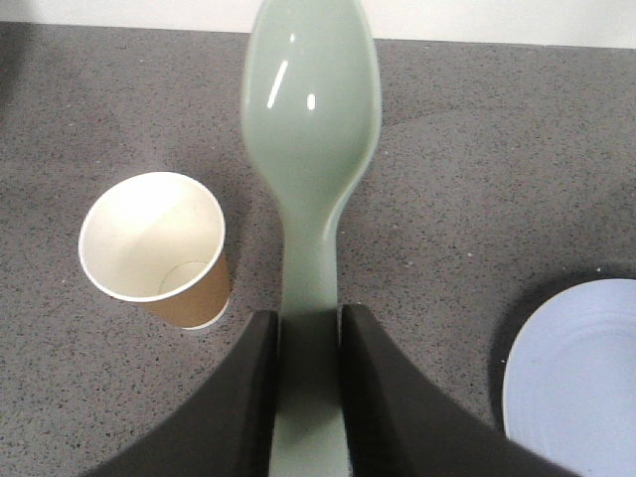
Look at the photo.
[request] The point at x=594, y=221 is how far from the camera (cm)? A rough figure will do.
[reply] 45
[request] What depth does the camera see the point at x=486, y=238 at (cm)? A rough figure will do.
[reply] 44
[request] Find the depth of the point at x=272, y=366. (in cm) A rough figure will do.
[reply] 9
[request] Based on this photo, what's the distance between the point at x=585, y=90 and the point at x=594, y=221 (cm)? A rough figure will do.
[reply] 16
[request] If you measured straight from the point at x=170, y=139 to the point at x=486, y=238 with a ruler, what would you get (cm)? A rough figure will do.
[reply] 32
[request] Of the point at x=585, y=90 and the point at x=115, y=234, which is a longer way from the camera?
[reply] point at x=585, y=90
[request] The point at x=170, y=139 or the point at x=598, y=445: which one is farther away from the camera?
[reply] point at x=170, y=139
